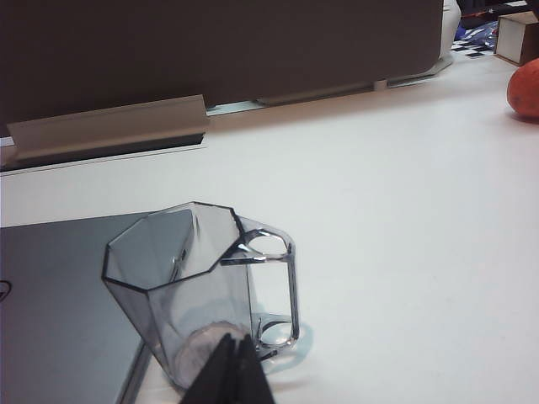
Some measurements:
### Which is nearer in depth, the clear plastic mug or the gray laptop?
Closer: the clear plastic mug

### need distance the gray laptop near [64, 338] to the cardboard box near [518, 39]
About 82.4 centimetres apart.

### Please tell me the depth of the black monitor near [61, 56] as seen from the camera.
Maybe 66.3 centimetres.

